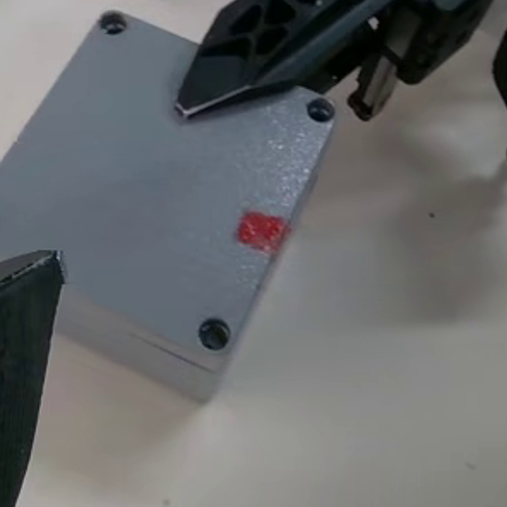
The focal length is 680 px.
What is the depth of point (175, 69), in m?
0.184
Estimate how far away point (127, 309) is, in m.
0.157
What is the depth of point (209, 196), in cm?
16.9
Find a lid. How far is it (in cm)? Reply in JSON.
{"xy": [156, 197], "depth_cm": 16.8}
